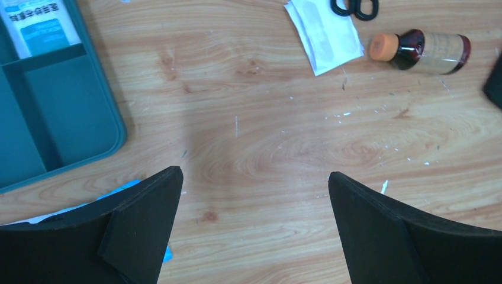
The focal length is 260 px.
(1) If a hook dragged the teal-green plastic box at (63, 130) horizontally until it lined up with the picture's centre, would it move right or left?
Solution: Right.
(2) If the camera had to face away from the white packet at (39, 23), which way would it rotate, left or right?
Solution: Right.
